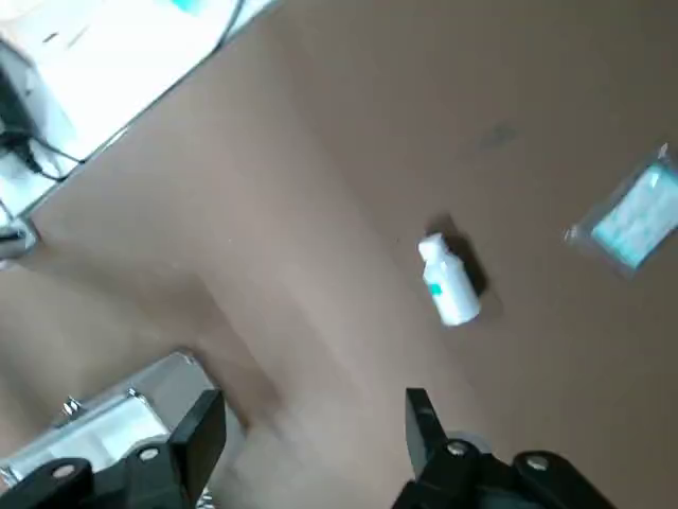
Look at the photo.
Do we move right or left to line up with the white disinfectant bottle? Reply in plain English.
Looks like right.

